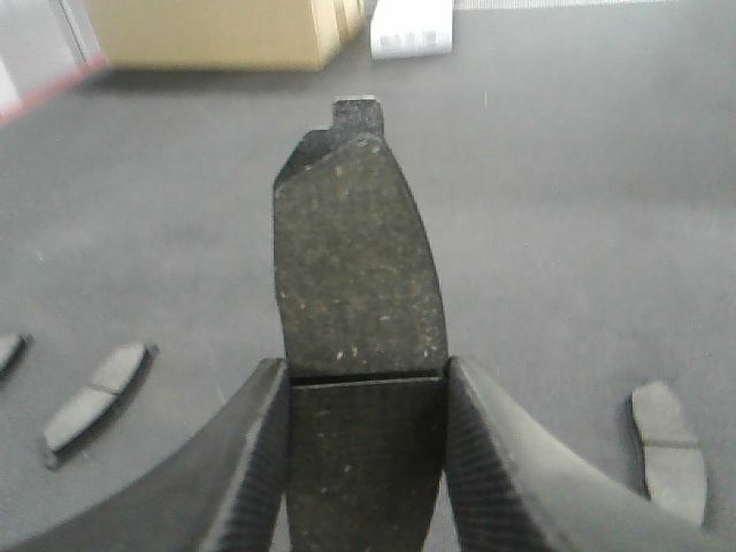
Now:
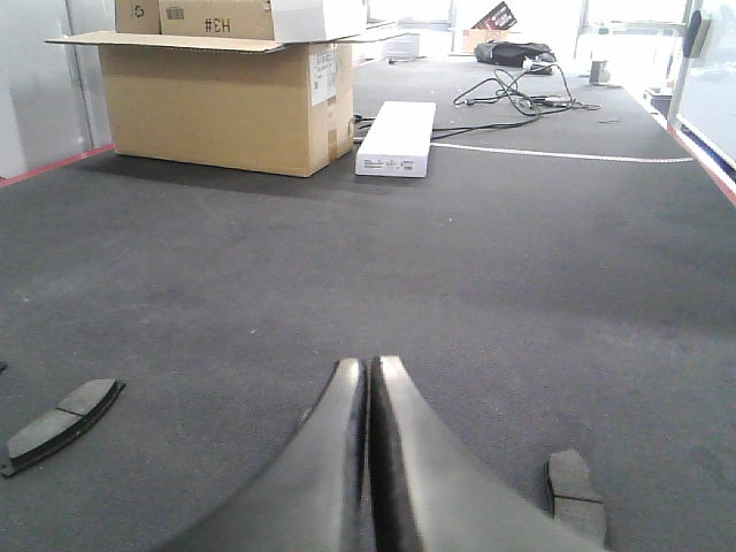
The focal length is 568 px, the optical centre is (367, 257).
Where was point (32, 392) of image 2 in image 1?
[64, 366]
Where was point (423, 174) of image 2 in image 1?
[449, 47]
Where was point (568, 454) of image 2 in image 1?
[654, 389]
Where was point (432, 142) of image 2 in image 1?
[455, 5]
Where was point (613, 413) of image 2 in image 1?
[700, 326]
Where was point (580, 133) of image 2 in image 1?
out of view
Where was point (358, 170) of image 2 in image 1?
[374, 54]
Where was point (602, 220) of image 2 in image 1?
[663, 76]
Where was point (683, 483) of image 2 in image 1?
out of view
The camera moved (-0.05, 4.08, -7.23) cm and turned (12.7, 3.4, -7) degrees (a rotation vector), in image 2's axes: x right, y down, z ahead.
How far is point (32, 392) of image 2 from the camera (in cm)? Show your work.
In image 1: (64, 366)
Lens distortion: small
Corrected for the turn = (64, 366) rotated by (-12.7, -3.4, 7) degrees = (-23, 466)
Disparity in y = 466 − 392 = 74 px
Pixels from centre = 466 − 257 = 209 px
Depth = (focal length × move down − pixels from centre × move ahead) ÷ disparity = (568 × 4.08 − 209 × (-7.23)) ÷ 74 = (2317.44 − (-1511.07)) ÷ 74 = 3828.51 ÷ 74 = 51.7 cm
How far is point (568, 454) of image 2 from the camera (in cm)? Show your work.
In image 1: (654, 389)
Lens distortion: small
Corrected for the turn = (654, 389) rotated by (-12.7, -3.4, 7) degrees = (609, 561)
Disparity in y = 561 − 454 = 107 px
Pixels from centre = 561 − 257 = 304 px
Depth = (focal length × move down − pixels from centre × move ahead) ÷ disparity = (568 × 4.08 − 304 × (-7.23)) ÷ 107 = (2317.44 − (-2197.92)) ÷ 107 = 4515.36 ÷ 107 = 42.2 cm
